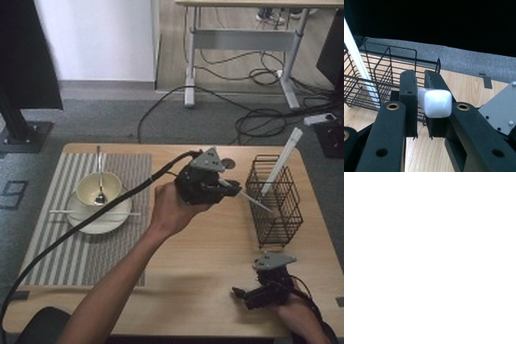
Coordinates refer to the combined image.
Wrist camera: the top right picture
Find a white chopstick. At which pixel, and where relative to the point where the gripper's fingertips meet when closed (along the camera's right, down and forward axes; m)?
(434,102), offset (0.012, 0.013, -0.032)

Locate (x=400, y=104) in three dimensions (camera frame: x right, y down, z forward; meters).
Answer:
(-0.015, 0.009, 0.076)

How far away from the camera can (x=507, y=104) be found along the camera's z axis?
227 millimetres

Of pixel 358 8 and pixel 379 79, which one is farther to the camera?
pixel 358 8

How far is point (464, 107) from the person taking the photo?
0.082 m

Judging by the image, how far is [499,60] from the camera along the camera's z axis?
157.2 centimetres

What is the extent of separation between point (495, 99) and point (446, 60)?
1.292 metres

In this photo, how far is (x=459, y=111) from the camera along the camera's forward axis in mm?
77

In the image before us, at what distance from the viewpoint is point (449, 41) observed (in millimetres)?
1248

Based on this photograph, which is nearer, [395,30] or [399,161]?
[399,161]

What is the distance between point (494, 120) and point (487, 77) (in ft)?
0.881

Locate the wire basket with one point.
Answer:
(377, 83)

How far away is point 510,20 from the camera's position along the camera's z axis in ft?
3.468

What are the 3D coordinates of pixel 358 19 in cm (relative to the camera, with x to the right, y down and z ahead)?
(-58.7, -54.2, 119.8)

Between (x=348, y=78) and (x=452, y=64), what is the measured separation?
3.747 ft

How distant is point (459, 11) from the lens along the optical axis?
3.433 feet

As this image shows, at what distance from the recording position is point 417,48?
159.1 centimetres

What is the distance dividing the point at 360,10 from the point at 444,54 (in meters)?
0.841

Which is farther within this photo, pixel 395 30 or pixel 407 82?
pixel 395 30
